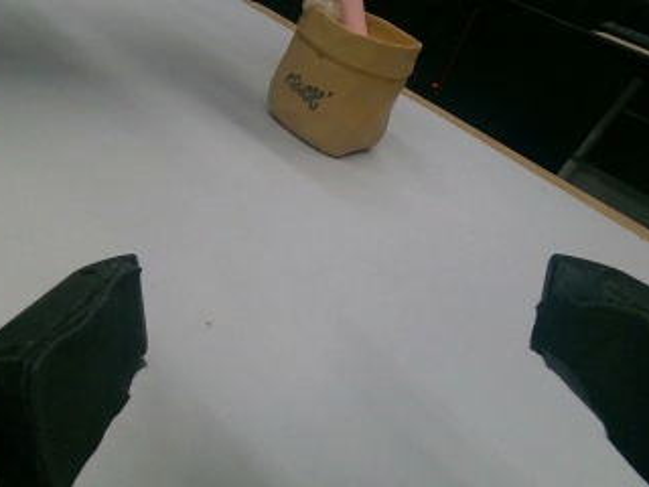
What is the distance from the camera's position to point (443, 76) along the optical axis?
184.2 cm

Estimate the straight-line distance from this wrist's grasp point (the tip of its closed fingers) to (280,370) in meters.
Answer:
0.058

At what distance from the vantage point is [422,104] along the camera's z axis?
48.1 cm

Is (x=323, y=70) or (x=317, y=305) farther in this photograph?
(x=323, y=70)

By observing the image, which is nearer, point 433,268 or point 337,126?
point 433,268

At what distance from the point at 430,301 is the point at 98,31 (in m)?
0.321

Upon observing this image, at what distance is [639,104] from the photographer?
1391 mm

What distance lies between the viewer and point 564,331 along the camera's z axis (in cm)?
8.4

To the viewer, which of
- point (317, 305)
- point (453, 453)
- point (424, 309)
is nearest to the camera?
point (453, 453)

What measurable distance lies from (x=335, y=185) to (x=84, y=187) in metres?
0.137

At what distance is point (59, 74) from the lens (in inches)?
10.31

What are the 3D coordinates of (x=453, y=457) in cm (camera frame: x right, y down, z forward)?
(4.3, 7.2, 14.9)

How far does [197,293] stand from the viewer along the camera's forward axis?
167 millimetres

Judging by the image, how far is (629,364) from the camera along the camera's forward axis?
7.1 centimetres

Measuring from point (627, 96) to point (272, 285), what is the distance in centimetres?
155.6

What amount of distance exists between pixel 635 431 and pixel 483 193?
276 mm

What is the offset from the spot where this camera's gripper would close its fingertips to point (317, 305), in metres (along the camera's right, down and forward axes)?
(-0.006, 0.019, 0.070)

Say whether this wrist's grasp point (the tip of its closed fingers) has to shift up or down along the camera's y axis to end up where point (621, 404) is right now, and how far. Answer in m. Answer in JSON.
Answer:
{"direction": "down", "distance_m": 0.020}

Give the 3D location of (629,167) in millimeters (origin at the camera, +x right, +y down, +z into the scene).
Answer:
(989, -247, 1469)

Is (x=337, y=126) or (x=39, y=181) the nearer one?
(x=39, y=181)

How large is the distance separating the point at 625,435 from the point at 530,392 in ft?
0.398

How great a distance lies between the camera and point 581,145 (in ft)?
4.817

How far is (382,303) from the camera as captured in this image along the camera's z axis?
198mm

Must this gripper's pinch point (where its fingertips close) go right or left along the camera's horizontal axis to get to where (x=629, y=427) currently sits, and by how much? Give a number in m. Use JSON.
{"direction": "right", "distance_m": 0.045}

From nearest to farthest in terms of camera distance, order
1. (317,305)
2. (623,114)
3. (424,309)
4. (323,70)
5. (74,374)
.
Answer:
(74,374)
(317,305)
(424,309)
(323,70)
(623,114)

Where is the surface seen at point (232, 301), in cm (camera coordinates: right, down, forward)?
(-3.6, 2.2, 16.9)

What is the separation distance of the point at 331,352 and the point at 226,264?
0.057m
